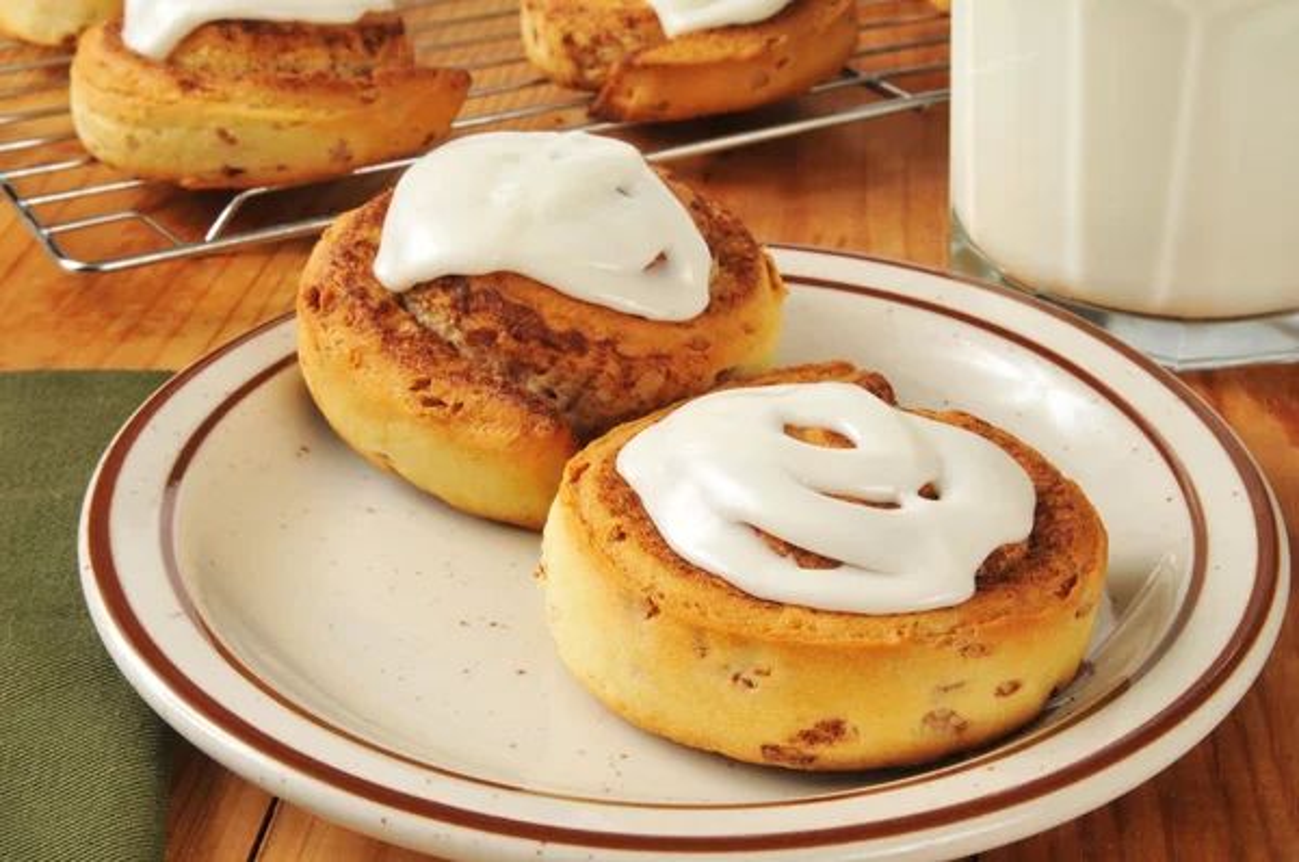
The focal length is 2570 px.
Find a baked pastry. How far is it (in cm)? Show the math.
Location: (799, 648)
Opposite edges: (548, 601), (1090, 627)
Size in the image = √((1090 − 548)² + (627 − 601)²) = 543 px
Physical size ≈ 8.2 cm
Distance from the camera = focal length × physical size / size in the image = 2570 × 8.2 / 543 = 38.8 cm
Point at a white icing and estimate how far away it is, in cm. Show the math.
Location: (795, 501)
Opposite edges: (618, 466), (1029, 527)
Size in the image = √((1029 − 618)² + (527 − 466)²) = 416 px
Physical size ≈ 6.5 cm
Distance from the camera = focal length × physical size / size in the image = 2570 × 6.5 / 416 = 40.2 cm
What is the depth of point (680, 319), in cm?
47.4
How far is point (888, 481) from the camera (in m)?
0.40
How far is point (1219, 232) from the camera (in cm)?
52.2
